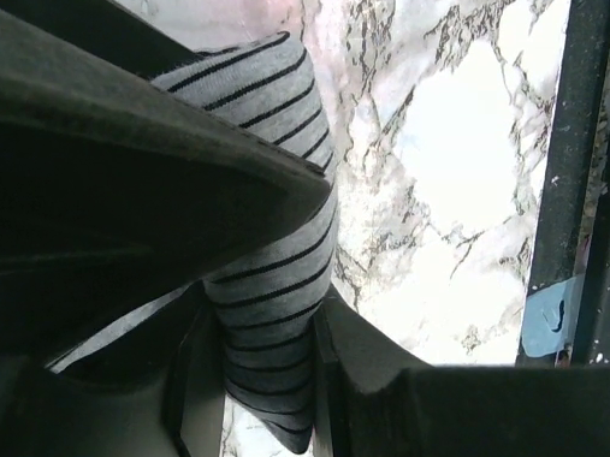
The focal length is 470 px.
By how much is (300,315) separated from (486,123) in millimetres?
91

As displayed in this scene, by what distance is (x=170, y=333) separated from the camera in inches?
3.42

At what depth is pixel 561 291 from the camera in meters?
0.192

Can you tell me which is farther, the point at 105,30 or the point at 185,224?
the point at 105,30

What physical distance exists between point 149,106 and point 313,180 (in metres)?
0.039

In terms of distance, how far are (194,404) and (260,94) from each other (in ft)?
0.180

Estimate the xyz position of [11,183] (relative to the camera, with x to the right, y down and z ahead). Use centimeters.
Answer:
(-3.5, -0.5, 5.4)

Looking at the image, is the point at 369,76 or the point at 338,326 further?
the point at 369,76

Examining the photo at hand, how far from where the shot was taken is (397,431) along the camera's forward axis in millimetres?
43

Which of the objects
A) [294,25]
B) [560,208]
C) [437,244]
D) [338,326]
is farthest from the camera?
[560,208]

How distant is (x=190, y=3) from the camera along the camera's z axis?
0.129 m

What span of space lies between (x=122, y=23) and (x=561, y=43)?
0.128 meters

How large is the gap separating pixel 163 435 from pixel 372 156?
0.108 m

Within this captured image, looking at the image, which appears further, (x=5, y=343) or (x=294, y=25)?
(x=294, y=25)

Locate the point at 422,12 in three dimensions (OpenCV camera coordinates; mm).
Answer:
(35, -64, 138)

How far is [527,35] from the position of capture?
5.67 inches

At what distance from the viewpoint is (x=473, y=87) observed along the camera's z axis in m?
0.146

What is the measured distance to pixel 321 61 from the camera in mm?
139

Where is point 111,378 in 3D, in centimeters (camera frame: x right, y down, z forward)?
(-2.6, 2.0, 6.3)

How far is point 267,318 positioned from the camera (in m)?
0.102

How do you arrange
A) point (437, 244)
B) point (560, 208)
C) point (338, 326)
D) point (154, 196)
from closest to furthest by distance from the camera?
1. point (154, 196)
2. point (338, 326)
3. point (437, 244)
4. point (560, 208)

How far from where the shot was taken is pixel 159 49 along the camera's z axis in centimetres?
11.6

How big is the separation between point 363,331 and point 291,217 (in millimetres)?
26
